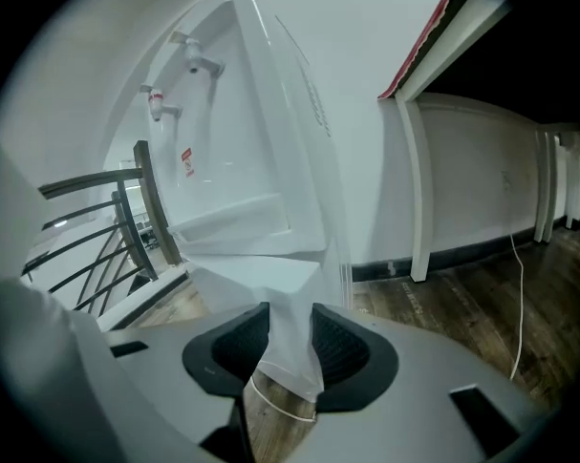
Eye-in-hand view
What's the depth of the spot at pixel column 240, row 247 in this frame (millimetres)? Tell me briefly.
The spot at pixel column 240, row 247 lies at roughly 160 millimetres from the camera.
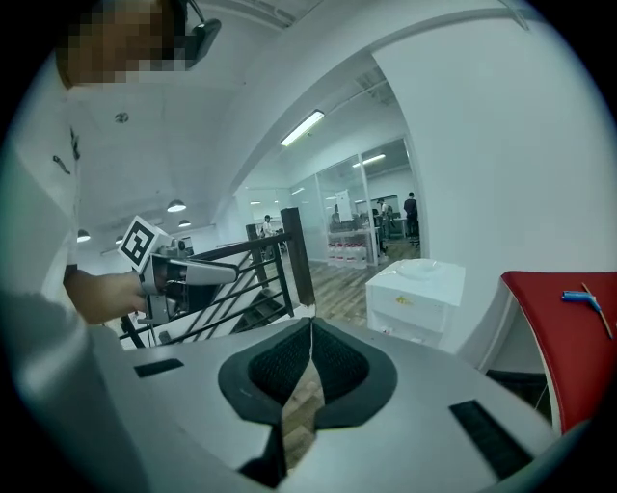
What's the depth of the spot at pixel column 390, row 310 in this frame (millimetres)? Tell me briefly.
The spot at pixel column 390, row 310 lies at roughly 419 millimetres from the camera.
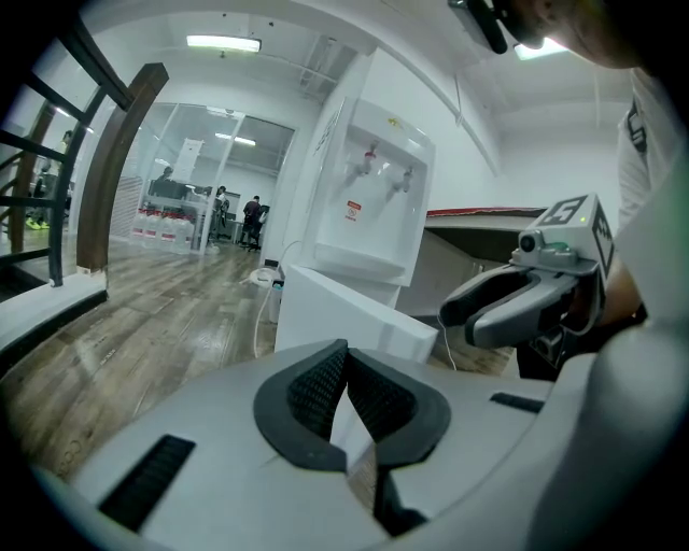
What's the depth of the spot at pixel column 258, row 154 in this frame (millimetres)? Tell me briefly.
The spot at pixel column 258, row 154 lies at roughly 3795 millimetres from the camera.
